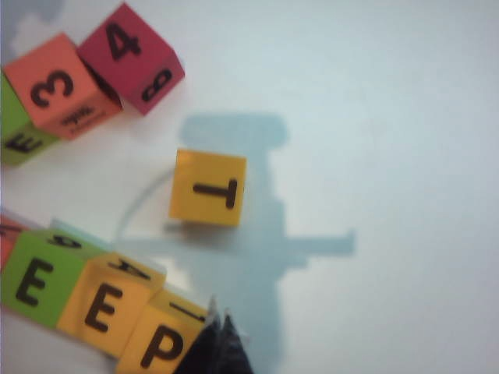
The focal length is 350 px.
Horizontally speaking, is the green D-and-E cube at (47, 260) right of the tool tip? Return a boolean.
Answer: false
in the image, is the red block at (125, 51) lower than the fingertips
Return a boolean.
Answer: false
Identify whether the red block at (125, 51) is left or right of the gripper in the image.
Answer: left
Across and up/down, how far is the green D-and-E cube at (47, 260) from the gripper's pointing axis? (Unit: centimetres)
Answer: 13.7 centimetres to the left and 9.2 centimetres down
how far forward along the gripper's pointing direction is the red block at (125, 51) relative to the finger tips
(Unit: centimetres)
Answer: around 20.4 centimetres
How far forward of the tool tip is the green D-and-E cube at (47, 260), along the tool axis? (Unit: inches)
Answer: around 4.7 inches
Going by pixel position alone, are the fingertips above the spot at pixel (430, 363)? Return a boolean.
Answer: true
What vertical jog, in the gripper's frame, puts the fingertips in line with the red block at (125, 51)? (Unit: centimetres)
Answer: 3.1 centimetres up
